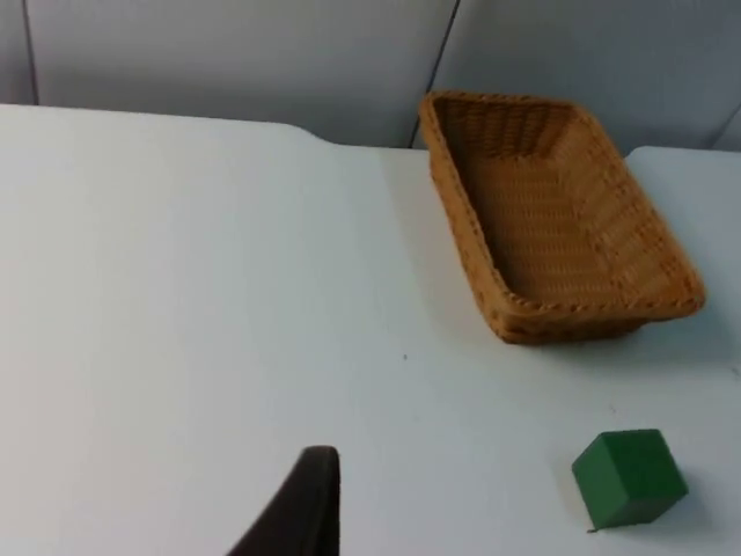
Input: Width of the green cube at 628,476 please. Report lengths in cm. Format: JSON
Output: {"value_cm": 6.8}
